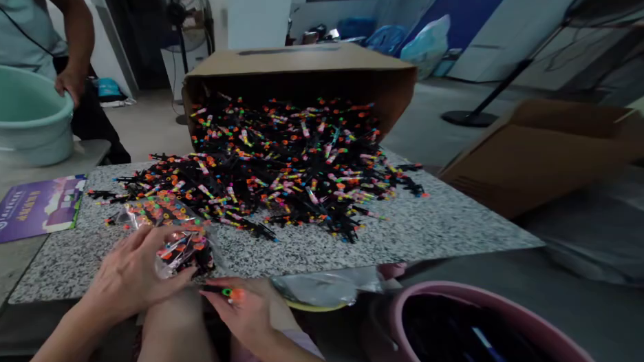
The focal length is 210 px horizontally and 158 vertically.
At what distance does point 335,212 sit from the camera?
587mm

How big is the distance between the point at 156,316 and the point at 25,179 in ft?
2.469

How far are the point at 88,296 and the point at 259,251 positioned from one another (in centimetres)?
33.5

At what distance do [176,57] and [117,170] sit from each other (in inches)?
70.30

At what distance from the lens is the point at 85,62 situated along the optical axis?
0.487 m

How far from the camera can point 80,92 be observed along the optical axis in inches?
18.85

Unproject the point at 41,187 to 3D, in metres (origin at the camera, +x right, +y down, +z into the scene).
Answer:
(-0.852, 0.005, 0.390)

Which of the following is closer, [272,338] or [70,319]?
[70,319]

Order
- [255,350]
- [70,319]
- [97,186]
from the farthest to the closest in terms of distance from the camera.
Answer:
[97,186] > [255,350] > [70,319]

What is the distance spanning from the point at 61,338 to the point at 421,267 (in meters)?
1.134

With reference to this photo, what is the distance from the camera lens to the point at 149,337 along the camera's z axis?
0.287m

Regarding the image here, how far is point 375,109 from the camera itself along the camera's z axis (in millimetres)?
744

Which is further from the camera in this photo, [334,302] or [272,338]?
[334,302]

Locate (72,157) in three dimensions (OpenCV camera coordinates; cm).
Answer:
(-95.0, -15.2, 56.0)

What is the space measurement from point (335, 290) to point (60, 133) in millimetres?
1006

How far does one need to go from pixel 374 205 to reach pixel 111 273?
63.9 centimetres

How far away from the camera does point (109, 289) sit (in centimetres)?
12.8

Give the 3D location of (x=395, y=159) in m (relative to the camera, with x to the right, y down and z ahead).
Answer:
(0.217, -0.086, 0.934)

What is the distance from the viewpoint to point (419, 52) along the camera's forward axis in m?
4.123

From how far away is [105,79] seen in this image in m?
1.998

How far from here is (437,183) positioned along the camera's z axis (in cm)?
85.6

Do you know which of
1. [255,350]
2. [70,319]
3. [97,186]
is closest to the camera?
[70,319]
